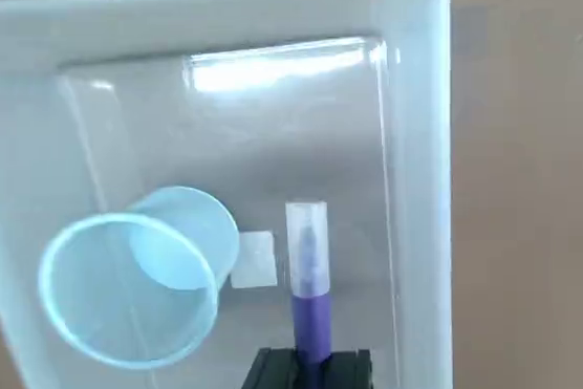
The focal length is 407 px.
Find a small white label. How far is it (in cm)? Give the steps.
Position in the image: (255, 261)
Endpoints: (250, 232), (255, 288)
Apparent size = sqrt((255 - 250)**2 + (288 - 232)**2) = 56 px
Actual size ~ 4.5 cm
Depth = focal length * actual size / apparent size = 407 * 4.5 / 56 = 32.7 cm
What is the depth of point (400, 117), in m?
0.289
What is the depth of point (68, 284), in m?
0.222
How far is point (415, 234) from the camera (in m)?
0.318
